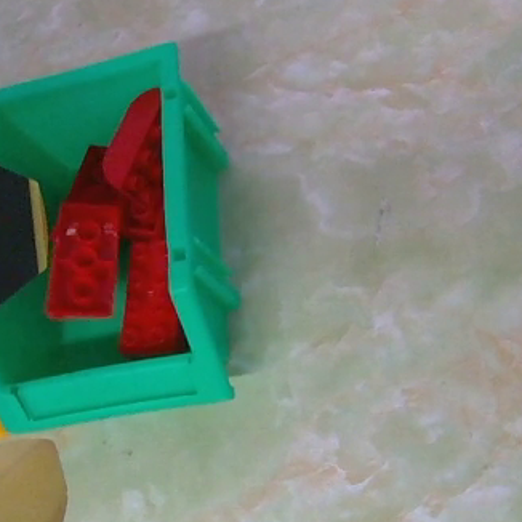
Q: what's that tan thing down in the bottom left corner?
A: it looks like the tip of one of the gripper's fingers.
Q: Teleop check — nudging the hand 8 centimeters forward, would it still be short of the green bin at (116, 393)?
A: yes
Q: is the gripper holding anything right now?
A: it doesn't seem to be holding anything, as nothing can be seen gripped between its fingers.
Q: The green bin at (116, 393) — left of the gripper or not?
A: yes
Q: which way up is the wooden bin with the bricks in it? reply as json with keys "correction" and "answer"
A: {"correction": "the bin looks like plastic, not wood", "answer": "its open side faces up towards the camera"}
